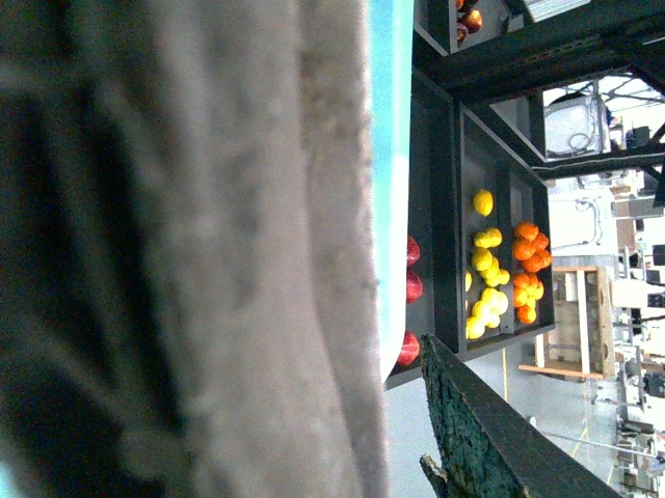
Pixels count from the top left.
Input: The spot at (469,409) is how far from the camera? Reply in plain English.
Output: I'd estimate 0.073 m.
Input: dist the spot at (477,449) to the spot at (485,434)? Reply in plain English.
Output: It comes to 0.004 m.
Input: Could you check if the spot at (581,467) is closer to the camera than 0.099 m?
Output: Yes
